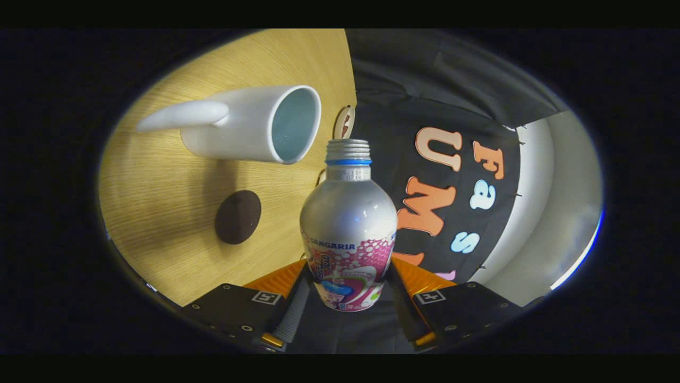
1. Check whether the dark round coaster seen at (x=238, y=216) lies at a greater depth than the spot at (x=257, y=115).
Yes.
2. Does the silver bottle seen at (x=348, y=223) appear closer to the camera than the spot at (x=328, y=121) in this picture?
Yes.
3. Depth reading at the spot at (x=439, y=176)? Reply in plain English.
The depth of the spot at (x=439, y=176) is 0.822m.
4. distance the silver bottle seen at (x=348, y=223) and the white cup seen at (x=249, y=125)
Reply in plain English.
distance from the silver bottle seen at (x=348, y=223) to the white cup seen at (x=249, y=125) is roughly 0.088m
